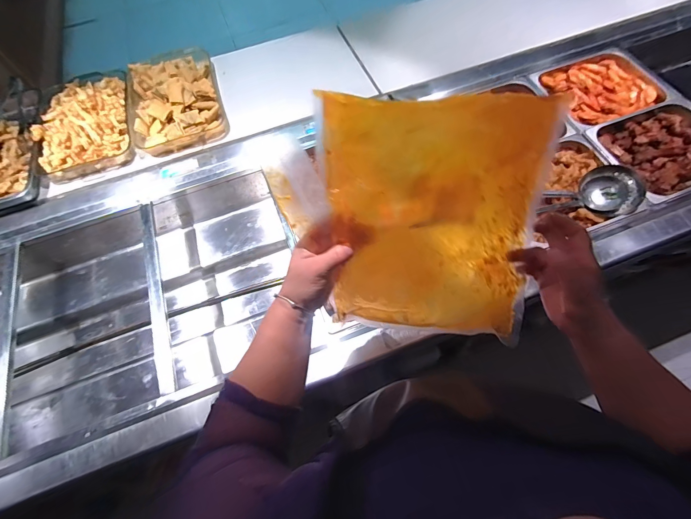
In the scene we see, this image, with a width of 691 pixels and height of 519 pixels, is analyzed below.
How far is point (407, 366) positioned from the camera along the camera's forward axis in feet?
3.63

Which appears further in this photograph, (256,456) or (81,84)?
(81,84)

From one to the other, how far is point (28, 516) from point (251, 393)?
3.773 ft

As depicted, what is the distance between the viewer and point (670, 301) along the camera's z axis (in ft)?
5.09

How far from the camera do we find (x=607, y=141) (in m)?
0.85

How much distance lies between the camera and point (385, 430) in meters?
0.26

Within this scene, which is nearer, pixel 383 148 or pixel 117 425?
pixel 383 148

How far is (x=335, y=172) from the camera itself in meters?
0.38

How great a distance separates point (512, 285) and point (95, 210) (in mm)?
984

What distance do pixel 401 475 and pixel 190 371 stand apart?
2.522 feet

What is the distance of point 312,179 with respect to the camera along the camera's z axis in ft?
1.27

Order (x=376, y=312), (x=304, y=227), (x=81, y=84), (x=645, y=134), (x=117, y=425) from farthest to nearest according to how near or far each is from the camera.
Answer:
(x=81, y=84)
(x=645, y=134)
(x=117, y=425)
(x=376, y=312)
(x=304, y=227)

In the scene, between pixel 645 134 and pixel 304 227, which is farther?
pixel 645 134

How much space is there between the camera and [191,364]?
0.85m

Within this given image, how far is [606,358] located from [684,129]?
0.91 metres

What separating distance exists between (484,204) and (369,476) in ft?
1.03

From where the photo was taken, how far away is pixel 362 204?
378 mm

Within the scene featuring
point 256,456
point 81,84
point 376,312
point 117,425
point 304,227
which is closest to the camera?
point 256,456

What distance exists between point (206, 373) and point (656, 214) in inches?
45.57

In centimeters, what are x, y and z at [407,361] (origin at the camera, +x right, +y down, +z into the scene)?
(21.0, 34.2, 110.9)

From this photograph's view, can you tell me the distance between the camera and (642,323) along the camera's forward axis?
1614 mm

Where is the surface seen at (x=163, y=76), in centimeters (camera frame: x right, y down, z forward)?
(-53.1, -53.5, 96.0)

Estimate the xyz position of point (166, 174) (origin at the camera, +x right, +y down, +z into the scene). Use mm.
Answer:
(-479, -226, 879)
